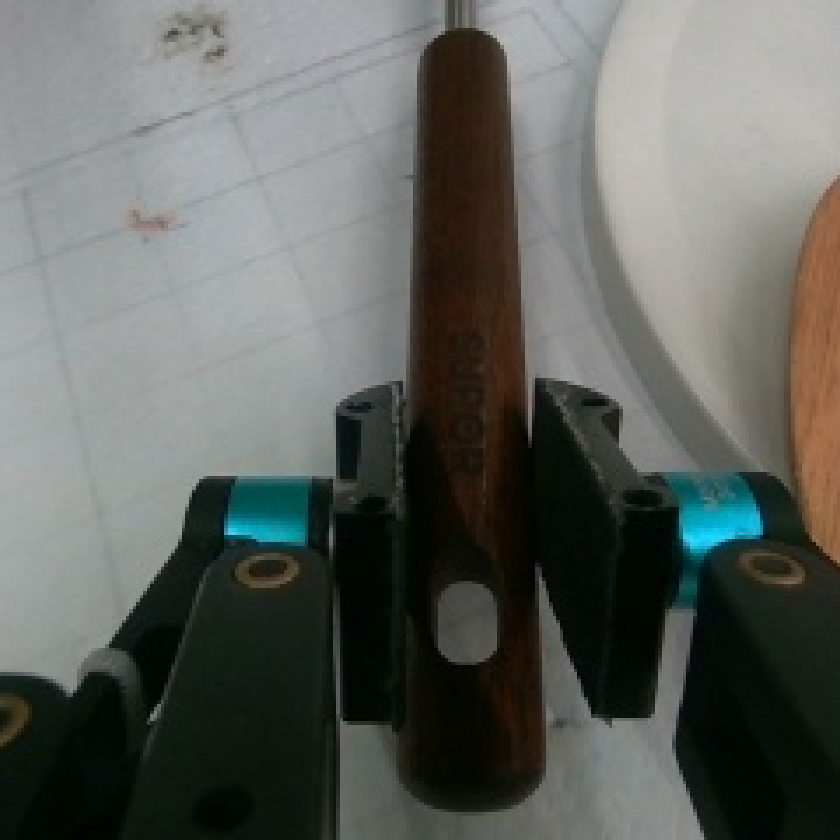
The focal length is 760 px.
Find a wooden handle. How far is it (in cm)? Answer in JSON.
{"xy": [470, 740], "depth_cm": 8.1}
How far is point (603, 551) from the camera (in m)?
0.071
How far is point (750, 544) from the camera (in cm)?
6.8
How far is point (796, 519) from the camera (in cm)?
7.4
